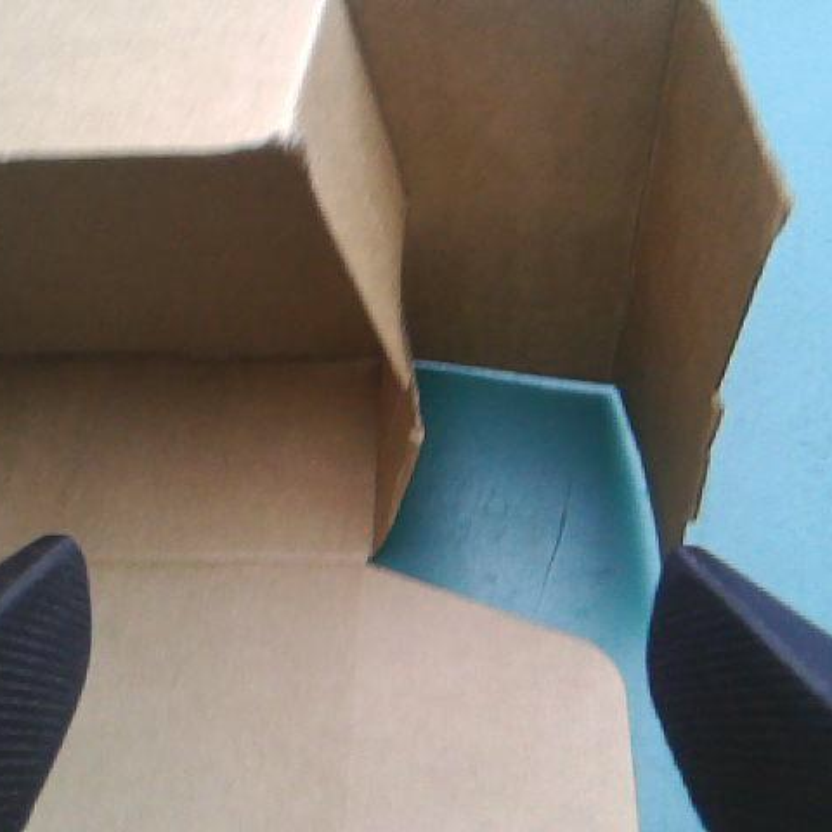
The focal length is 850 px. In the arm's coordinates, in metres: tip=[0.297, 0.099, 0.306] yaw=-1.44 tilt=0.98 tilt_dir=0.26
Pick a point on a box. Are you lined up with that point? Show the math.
Box: pixel (193, 394)
Where the gripper would land if lowered straight down: (476, 823)
Error right in the picture ≈ -0.125 m
Error up in the picture ≈ 0.183 m
Picture right, in the arm's axes = (cos(yaw), sin(yaw)) = (cos(-1.44), sin(-1.44)) = (0.130, -0.991)
Picture up, in the arm's axes = (-sin(yaw), cos(yaw)) = (0.991, 0.130)
Move = error right · picture right + error up · picture up = -0.125 · (0.130, -0.991) + 0.183 · (0.991, 0.130) = (0.165, 0.148) m
Goal = tip + move = (0.297, 0.099) + (0.165, 0.148) = (0.462, 0.247) m
Distance to move = √(0.165² + 0.148²) = 0.222 m
Lined up (within 0.02 m)? 0.222 ≥ 0.02, so no
